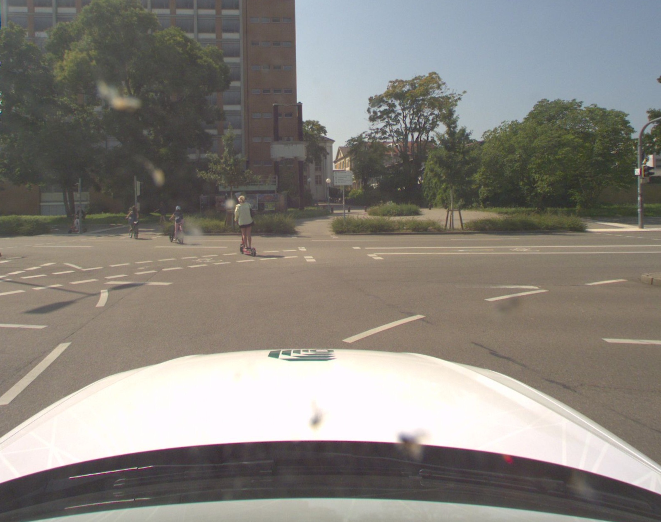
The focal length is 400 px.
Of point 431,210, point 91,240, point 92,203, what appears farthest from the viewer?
point 92,203

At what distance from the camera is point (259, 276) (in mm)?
8941

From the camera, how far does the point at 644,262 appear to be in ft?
34.7

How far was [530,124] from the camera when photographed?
26.0m

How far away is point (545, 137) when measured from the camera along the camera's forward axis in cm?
2504

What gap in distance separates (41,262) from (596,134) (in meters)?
29.3

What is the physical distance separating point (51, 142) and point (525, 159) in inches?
1410

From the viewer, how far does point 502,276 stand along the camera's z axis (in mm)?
8736

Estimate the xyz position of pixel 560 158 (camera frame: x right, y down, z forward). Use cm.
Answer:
(1360, -612, 2456)

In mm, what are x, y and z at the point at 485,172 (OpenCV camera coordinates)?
(10944, -6290, 29051)

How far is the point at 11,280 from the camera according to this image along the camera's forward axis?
341 inches

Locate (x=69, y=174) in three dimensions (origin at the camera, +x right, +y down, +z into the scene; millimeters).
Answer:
(-20868, -6697, 29643)

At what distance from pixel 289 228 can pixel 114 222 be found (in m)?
16.9

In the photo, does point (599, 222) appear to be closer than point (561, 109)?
Yes

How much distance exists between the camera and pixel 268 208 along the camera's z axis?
3199 centimetres

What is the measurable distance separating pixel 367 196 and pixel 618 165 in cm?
3151

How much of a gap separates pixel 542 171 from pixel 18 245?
29.5 m

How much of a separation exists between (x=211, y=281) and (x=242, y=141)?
2119 inches

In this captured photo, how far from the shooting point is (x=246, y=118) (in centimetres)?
5714

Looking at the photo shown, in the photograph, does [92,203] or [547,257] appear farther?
[92,203]

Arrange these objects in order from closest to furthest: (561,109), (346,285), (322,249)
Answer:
(346,285) < (322,249) < (561,109)

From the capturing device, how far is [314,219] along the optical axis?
30284mm

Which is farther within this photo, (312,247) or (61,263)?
(312,247)
